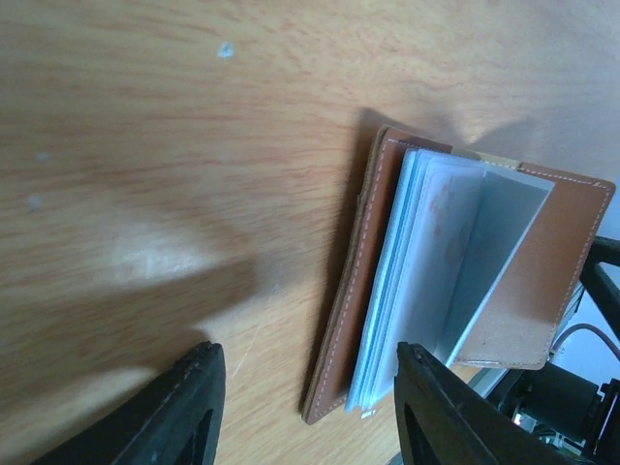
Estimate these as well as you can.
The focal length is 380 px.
Operator: the depth at pixel <263, 15> in mm?
Robot: 78 mm
Operator: how far away is pixel <118, 303> from the camera in this shot
Use mm.
Robot: 75 mm
Operator: How far is pixel <341, 315> away from pixel <118, 303> in mm?
Robot: 68 mm
Operator: How much farther off is pixel <241, 434> than pixel <246, 100> in mm?
Robot: 33 mm
Operator: Compute the norm of the vector from pixel <230, 257> to pixel <263, 15>. Use mm.
Robot: 54 mm
Operator: Pixel <341, 315> or pixel <530, 71>, farther from camera?
Robot: pixel <530, 71>
